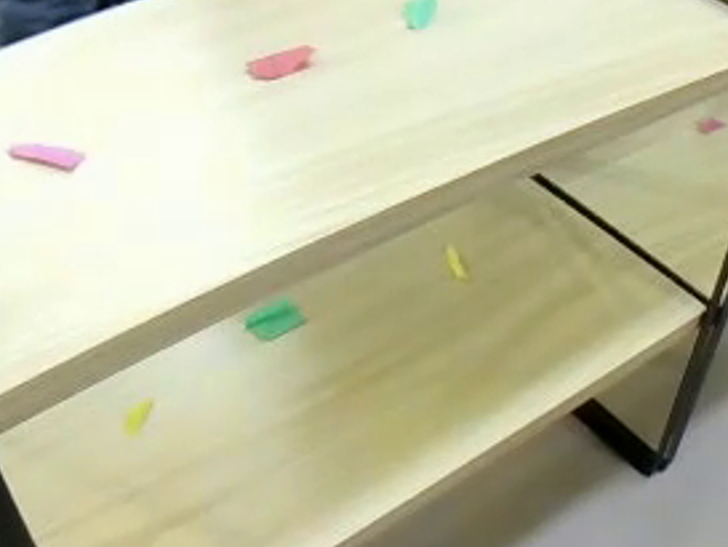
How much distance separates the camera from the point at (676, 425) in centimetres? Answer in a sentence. That's 61.1cm.
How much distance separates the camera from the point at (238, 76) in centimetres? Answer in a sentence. That's 38.2cm.
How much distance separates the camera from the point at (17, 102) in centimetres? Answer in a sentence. That's 37.3cm.
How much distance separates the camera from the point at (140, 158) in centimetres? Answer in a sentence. That's 34.0cm.
